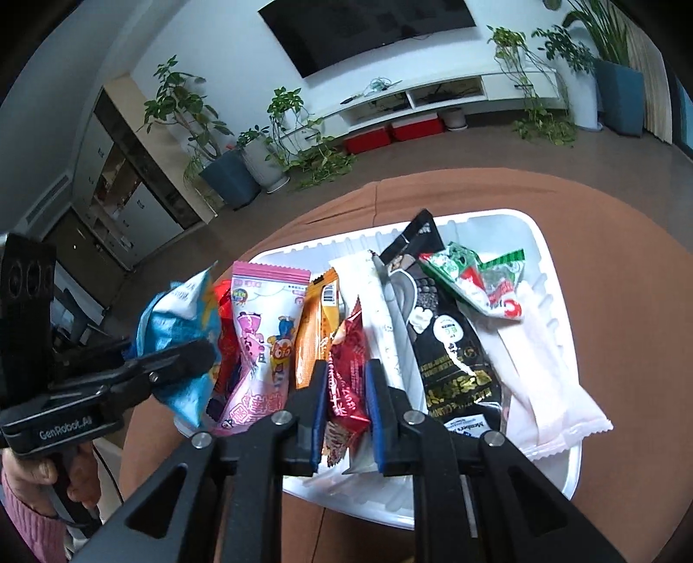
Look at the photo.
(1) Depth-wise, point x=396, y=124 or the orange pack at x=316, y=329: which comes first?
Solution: The orange pack at x=316, y=329
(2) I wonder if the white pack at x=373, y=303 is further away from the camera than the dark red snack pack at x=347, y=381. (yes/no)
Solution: Yes
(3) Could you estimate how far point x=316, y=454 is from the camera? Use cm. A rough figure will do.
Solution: Approximately 6 cm
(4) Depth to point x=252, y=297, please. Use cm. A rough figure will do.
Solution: Approximately 14 cm
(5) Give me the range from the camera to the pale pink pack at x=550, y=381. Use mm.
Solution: Approximately 77 mm
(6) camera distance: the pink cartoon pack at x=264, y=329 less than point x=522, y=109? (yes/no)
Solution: Yes
